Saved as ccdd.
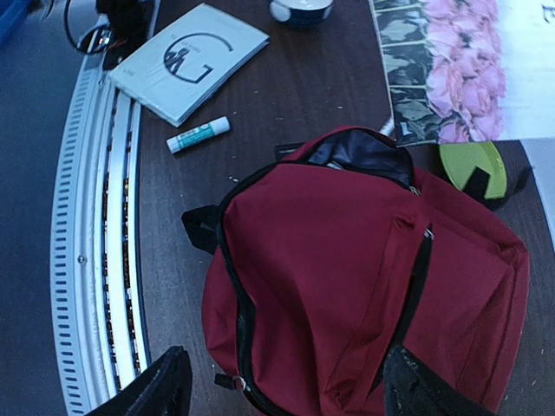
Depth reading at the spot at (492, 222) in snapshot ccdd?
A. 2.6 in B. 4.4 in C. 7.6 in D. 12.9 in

D

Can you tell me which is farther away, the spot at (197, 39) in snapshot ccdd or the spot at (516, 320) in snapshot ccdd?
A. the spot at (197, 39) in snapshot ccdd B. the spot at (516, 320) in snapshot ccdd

A

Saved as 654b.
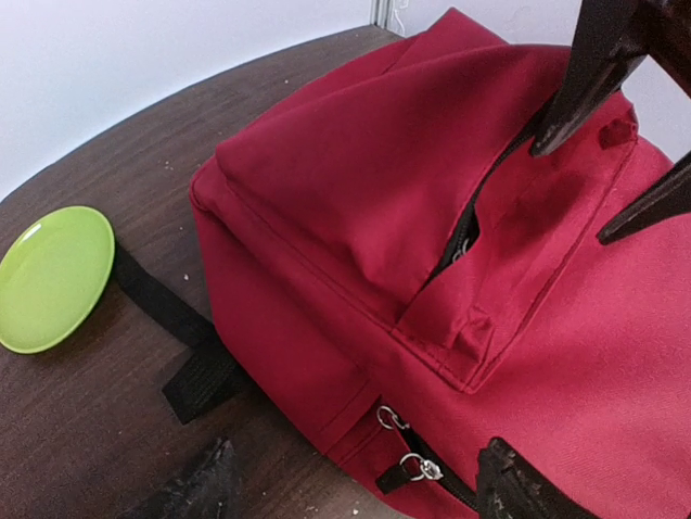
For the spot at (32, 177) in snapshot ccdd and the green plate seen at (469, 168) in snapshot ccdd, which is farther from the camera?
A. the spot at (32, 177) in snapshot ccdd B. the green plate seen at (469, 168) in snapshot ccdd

B

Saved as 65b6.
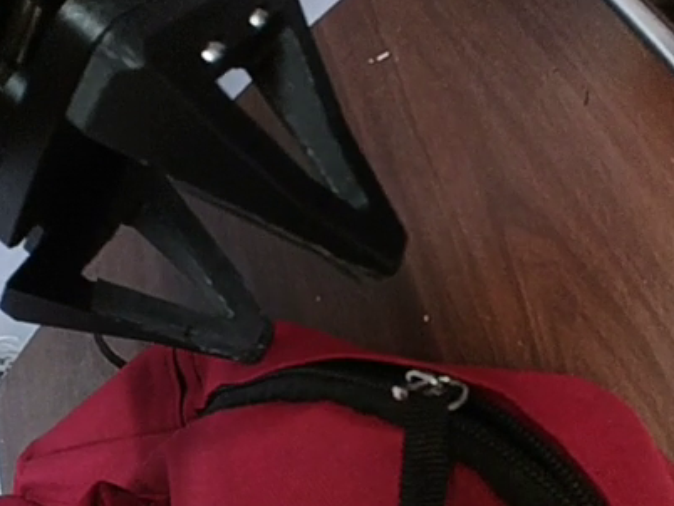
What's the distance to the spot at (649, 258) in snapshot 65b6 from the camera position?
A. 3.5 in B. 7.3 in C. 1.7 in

B

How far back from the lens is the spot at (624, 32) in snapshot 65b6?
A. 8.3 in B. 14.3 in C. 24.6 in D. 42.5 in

A

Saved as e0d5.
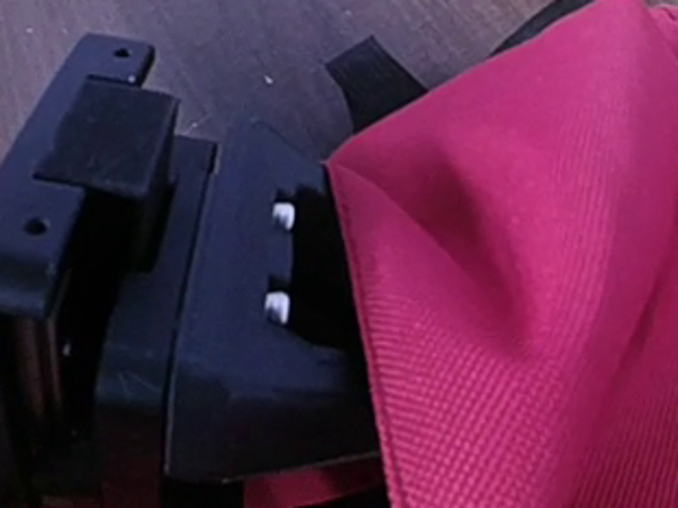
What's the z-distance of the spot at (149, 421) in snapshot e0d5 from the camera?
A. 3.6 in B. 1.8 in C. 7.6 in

A

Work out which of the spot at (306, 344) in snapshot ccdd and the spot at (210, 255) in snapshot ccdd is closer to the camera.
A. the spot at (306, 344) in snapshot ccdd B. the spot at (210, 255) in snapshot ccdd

A

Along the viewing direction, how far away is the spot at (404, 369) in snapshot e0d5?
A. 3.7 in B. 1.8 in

A

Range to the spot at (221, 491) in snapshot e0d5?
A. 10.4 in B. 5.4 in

B

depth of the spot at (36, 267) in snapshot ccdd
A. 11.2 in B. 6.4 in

A

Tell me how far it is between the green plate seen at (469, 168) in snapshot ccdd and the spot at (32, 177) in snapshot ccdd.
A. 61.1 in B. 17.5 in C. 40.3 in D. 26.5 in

D

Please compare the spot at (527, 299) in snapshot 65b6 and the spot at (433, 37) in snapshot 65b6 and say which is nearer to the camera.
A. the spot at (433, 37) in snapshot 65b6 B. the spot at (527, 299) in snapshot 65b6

B

